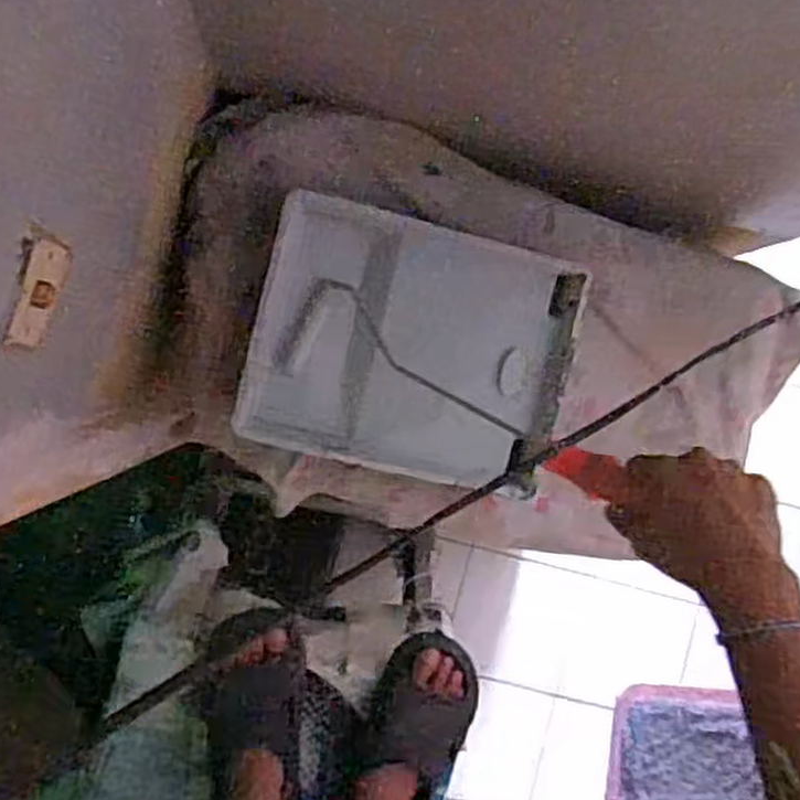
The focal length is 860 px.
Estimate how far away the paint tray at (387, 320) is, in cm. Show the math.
Opposite edges: (256, 309), (566, 385)
Real span ≈ 35.8 cm
Span in the image = √((566 − 256)² + (385 − 309)²) = 319 px
Depth = focal length × real span ÷ span in the image = 860 × 35.8 ÷ 319 = 96.5 cm
